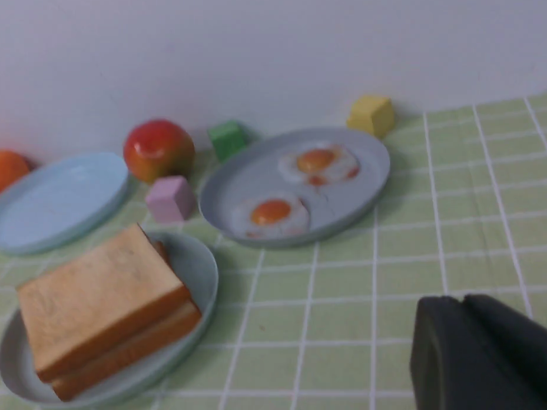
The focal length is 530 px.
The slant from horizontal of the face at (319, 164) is 6 degrees.
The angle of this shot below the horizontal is 34 degrees.
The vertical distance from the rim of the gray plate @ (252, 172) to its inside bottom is 16 mm.
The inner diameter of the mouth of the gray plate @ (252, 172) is 178 mm.
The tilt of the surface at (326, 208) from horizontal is 1 degree.
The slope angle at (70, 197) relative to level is 0 degrees.
